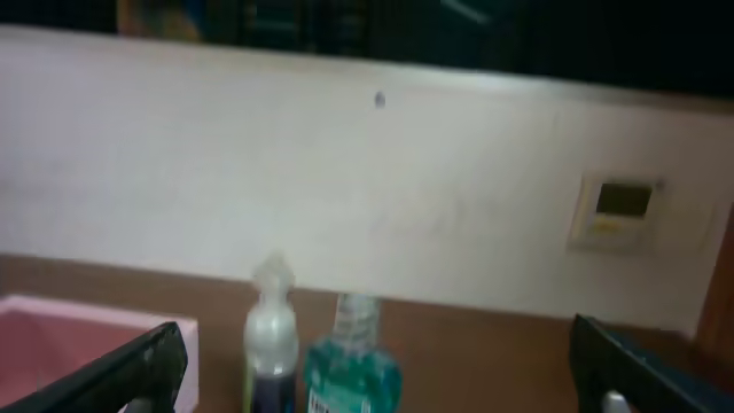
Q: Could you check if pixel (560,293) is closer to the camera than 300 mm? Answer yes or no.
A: No.
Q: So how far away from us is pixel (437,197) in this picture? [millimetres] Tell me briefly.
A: That's 603 mm.
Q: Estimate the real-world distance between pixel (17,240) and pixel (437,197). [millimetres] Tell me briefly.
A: Close to 755 mm.
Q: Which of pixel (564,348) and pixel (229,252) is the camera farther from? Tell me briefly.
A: Pixel (229,252) is deeper.
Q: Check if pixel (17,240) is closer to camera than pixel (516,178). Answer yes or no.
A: No.
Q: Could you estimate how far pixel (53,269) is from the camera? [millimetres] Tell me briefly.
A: Approximately 599 mm.
